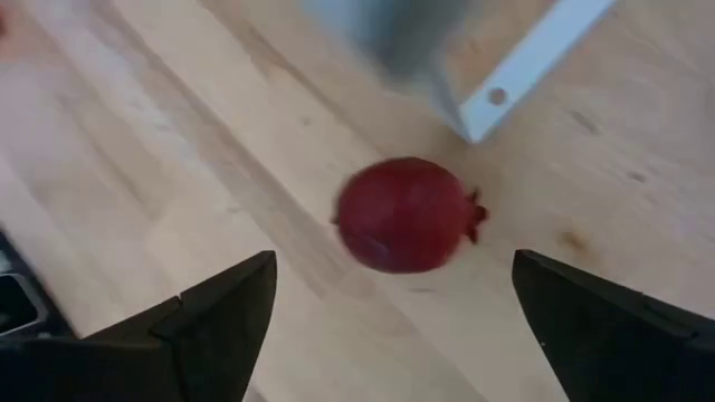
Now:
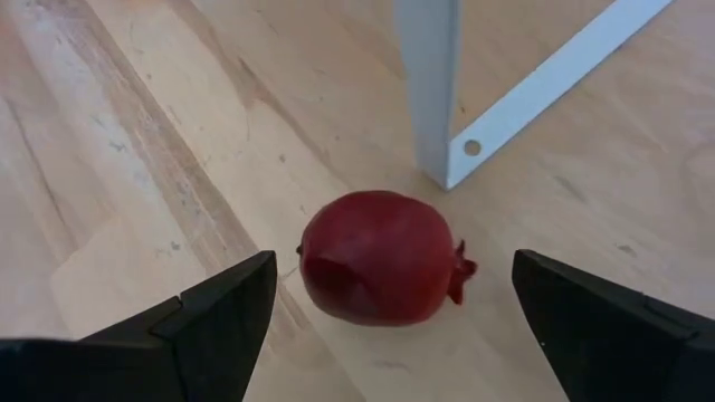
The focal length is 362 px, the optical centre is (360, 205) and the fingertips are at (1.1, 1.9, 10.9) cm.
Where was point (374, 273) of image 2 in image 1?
[396, 237]
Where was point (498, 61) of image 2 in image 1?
out of view
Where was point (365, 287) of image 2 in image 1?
[389, 249]
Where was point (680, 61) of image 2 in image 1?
out of view
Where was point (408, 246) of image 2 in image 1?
[426, 214]
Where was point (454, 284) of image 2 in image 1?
[469, 228]
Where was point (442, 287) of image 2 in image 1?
[456, 237]
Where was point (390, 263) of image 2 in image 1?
[410, 229]
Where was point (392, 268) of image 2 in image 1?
[412, 233]
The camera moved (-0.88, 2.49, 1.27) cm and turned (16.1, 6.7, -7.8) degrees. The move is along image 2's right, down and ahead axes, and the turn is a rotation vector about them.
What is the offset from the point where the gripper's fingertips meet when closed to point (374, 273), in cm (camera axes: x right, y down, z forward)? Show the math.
Same point in image 1: (396, 237)
Lens distortion: small
With the camera's turn undone = (396, 237) rotated by (-16.1, -6.7, 7.8) degrees = (342, 347)
Shift in y = 347 − 273 = 74 px
Pixels from centre = 347 − 205 = 142 px
Depth = (focal length × move down − pixels from centre × move ahead) / shift = (362 × 2.49 − 142 × 1.27) / 74 = (901.38 − 180.34) / 74 = 721.04 / 74 = 9.7 cm
Right of the camera = (x − centre x) × depth / focal length = (374 − 360) × 9.7 / 362 = 0.4 cm
Down from the camera = (y − centre y) × depth / focal length = (273 − 205) × 9.7 / 362 = 1.8 cm
Offset = (right, down, depth) − fingertips = (0.4, 1.8, 9.7) − (1.1, 1.9, 10.9) = (-0.7, -0.1, -1.2) cm
Would closing now pinch that exact spot? yes
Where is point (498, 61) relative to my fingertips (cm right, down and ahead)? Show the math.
Same point in image 1: out of view, so can't triangulate
Estimated depth ≈ 14.8 cm
Right of the camera = (x − centre x) × depth / focal length = (498 − 360) × 14.8 / 362 = 5.6 cm
Down from the camera = (y − centre y) × depth / focal length = (61 − 205) × 14.8 / 362 = -5.9 cm
Offset = (right, down, depth) − fingertips = (5.6, -5.9, 14.8) − (1.1, 1.9, 10.9) = (4.5, -7.8, 3.9) cm
Would closing now pinch that exact spot? no
